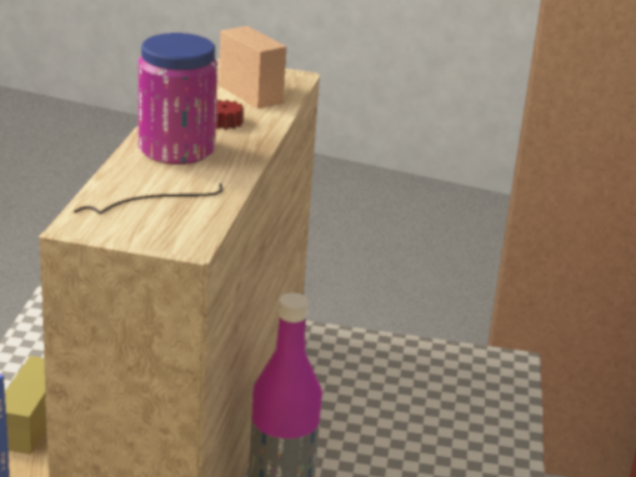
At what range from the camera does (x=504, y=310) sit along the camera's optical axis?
8.258 feet

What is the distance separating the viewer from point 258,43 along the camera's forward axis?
1446 millimetres

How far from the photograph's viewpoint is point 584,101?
2.280m

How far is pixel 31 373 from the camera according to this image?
5.057 feet

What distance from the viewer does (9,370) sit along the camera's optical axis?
164.3 cm

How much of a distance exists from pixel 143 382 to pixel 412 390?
55.6cm

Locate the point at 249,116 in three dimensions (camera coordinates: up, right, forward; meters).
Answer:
(0.144, -0.081, 1.436)

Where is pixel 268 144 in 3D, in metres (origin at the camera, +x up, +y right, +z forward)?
(0.106, -0.056, 1.371)

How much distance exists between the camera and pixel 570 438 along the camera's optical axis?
264.3cm

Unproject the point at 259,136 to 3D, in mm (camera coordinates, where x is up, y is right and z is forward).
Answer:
(116, -67, 1388)

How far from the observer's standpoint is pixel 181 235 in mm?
1174

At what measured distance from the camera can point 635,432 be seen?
261.1 cm

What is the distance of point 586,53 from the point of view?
223.5cm
